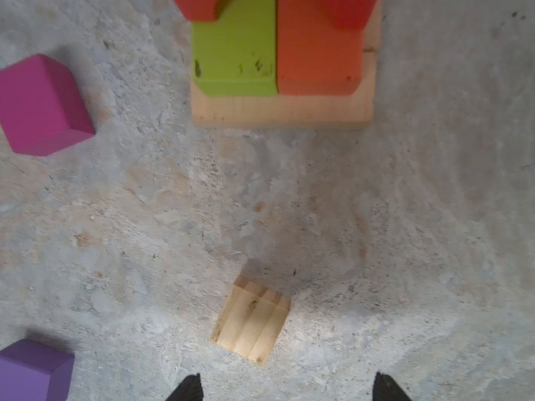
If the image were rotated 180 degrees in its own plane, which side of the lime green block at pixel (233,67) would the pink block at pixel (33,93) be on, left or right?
right
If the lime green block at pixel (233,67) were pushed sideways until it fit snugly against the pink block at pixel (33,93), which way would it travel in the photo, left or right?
left
